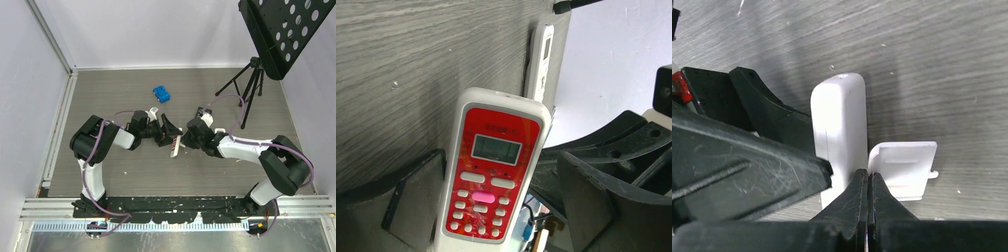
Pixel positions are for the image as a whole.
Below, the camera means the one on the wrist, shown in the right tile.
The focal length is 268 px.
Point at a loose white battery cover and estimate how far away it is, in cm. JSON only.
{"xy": [905, 168], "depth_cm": 14.2}
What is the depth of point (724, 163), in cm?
11.2
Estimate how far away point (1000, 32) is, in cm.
13.2
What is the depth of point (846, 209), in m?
0.09
